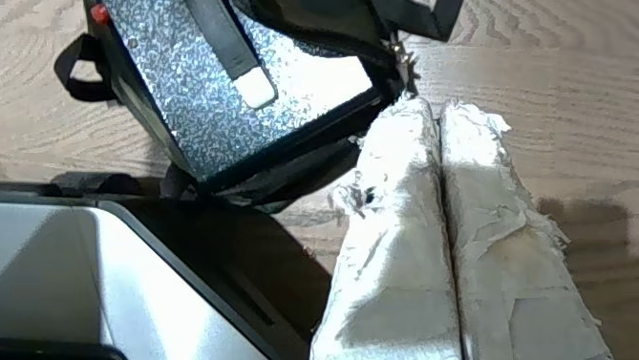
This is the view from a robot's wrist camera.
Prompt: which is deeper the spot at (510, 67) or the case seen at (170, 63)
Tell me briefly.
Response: Looks like the spot at (510, 67).

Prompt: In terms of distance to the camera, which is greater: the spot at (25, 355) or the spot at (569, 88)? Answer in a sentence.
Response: The spot at (569, 88) is the farther one.

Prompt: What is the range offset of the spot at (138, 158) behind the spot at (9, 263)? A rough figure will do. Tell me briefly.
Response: 26 cm behind.

